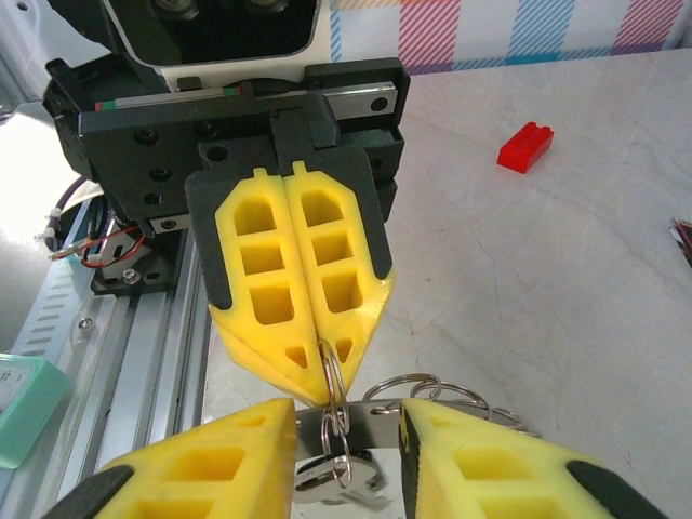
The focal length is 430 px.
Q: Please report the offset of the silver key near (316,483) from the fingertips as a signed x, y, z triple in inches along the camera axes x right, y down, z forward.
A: (-0.3, 0.9, 0.7)
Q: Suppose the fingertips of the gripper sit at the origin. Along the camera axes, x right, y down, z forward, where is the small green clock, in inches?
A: (-7.6, 1.7, 6.7)
